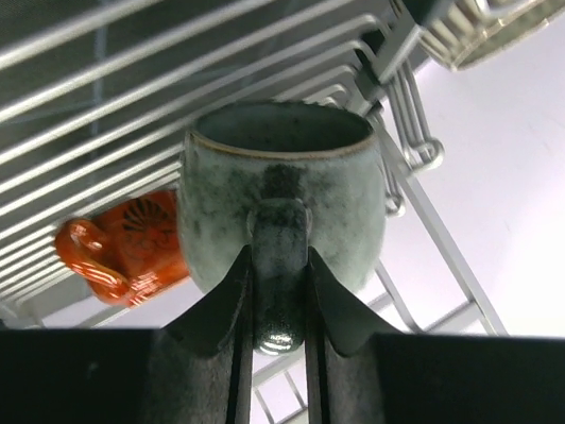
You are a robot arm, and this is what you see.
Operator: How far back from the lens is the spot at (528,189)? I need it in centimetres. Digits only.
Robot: 49.4
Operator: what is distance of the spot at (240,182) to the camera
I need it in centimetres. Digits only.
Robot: 14.3
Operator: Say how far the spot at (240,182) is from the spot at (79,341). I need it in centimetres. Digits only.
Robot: 11.0
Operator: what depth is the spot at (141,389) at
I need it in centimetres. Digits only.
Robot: 3.3
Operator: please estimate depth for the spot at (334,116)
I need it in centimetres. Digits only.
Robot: 18.7
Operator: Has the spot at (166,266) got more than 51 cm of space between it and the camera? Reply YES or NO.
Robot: NO
